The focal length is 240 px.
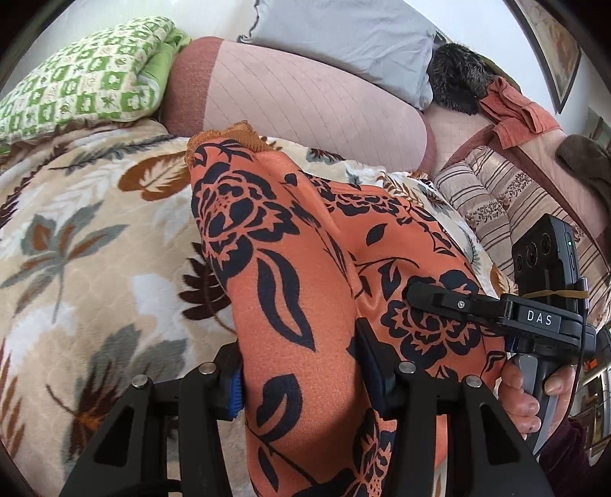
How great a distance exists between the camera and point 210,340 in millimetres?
173

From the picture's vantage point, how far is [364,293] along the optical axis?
144 mm

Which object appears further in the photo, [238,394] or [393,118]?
[393,118]

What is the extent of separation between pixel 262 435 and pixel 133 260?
7.77 inches

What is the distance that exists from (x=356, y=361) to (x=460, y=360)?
94 mm

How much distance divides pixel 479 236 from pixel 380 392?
69.0 centimetres

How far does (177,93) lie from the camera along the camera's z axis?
1.054ft

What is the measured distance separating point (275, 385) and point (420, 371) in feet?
0.178

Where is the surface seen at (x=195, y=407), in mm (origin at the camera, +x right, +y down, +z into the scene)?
(-34, 45, 57)

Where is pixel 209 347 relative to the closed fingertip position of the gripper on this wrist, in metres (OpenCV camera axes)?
(-0.076, 0.033, 0.038)

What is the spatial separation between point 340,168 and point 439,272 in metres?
0.338

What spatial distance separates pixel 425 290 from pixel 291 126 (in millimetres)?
446

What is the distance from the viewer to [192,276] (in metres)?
0.201

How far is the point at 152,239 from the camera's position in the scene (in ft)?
0.672

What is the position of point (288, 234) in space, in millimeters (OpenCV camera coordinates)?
(-7, -13, 106)

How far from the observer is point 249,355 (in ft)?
0.273

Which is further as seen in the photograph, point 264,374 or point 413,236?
point 413,236

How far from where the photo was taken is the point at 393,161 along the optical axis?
0.589 meters

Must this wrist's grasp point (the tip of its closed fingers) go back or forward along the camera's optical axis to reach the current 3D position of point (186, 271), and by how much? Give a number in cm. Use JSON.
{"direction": "forward", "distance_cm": 7.0}

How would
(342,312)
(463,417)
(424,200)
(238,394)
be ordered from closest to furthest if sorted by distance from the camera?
(463,417), (238,394), (342,312), (424,200)

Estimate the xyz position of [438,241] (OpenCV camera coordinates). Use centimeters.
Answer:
(10.7, -1.7, 16.6)

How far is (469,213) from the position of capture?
0.574m

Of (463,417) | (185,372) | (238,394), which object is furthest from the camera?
(185,372)

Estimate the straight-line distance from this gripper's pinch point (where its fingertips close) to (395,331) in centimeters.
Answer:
6.3

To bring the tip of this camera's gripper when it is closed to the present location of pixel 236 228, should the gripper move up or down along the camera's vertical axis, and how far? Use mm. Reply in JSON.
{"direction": "up", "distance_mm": 51}

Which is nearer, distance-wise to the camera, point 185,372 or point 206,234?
point 206,234

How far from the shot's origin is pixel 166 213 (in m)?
0.231
